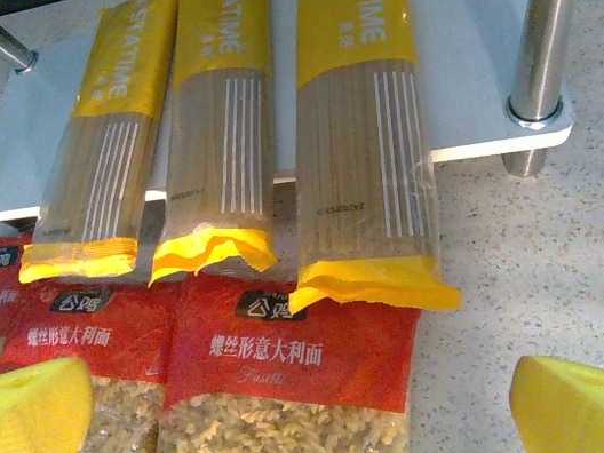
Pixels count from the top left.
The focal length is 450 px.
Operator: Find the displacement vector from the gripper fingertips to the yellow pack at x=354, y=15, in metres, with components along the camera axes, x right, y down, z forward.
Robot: (0.040, -0.169, 0.209)
